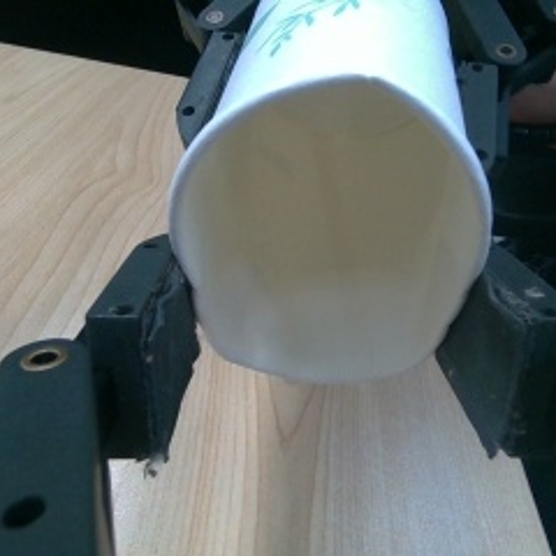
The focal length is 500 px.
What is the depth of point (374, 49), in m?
0.076
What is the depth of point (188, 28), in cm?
14.5
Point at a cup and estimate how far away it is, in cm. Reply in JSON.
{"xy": [330, 218], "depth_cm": 9.8}
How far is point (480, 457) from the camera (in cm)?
21.0
